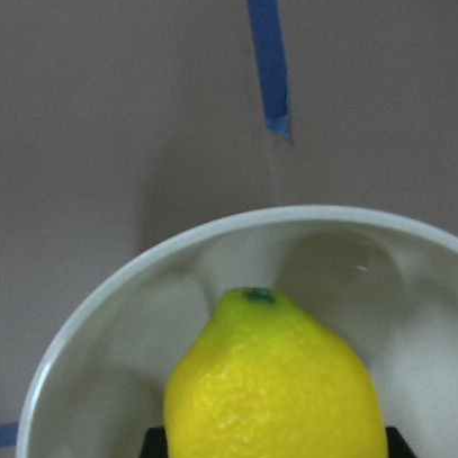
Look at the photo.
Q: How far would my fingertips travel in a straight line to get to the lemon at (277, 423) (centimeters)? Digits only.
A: 3.9
